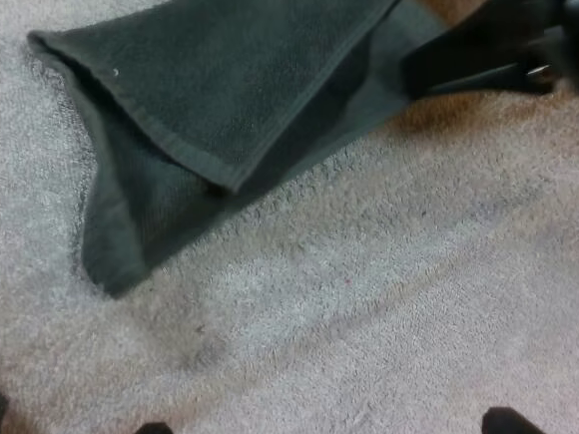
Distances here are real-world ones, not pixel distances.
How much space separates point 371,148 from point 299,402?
0.16 meters

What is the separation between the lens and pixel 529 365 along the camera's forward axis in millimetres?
381

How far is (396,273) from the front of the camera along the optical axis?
37.0 cm

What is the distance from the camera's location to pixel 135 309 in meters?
0.32

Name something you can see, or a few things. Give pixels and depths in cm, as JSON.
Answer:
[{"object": "towel", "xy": [229, 82], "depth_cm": 33.7}]

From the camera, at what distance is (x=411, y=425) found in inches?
13.73

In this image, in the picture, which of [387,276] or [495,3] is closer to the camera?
[495,3]

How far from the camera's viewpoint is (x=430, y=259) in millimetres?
379

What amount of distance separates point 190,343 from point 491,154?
0.24m

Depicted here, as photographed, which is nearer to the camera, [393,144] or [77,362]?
[77,362]

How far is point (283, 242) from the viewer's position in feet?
1.16

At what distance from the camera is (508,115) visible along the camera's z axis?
424mm

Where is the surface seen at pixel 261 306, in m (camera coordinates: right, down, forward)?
(-0.016, 0.050, 0.340)

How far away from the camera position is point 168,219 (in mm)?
335

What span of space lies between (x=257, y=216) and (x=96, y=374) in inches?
4.72

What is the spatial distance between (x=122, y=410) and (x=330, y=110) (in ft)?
0.68

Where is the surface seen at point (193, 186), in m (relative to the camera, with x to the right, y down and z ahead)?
(-0.054, -0.017, 0.342)
